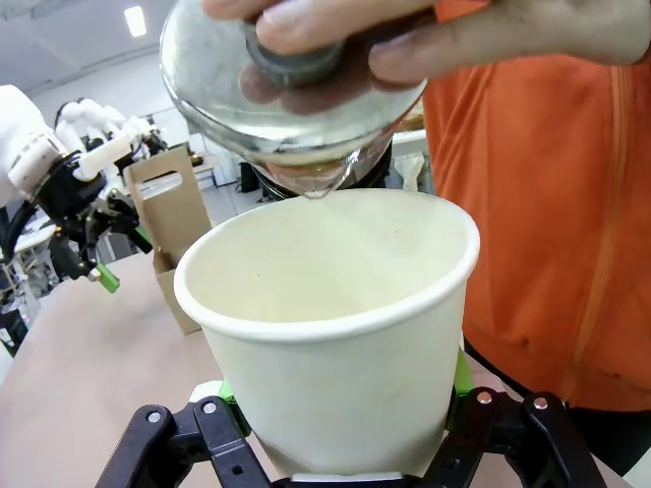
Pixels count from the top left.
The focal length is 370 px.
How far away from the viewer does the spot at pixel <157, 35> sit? From the lens, the spot at pixel <157, 35> is about 440.2cm away.
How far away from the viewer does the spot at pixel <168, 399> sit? From the lens, the spot at pixel <168, 399> is about 34.7cm away.
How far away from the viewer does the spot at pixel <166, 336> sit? From the lens, the spot at pixel <166, 336> is about 46.4cm away.
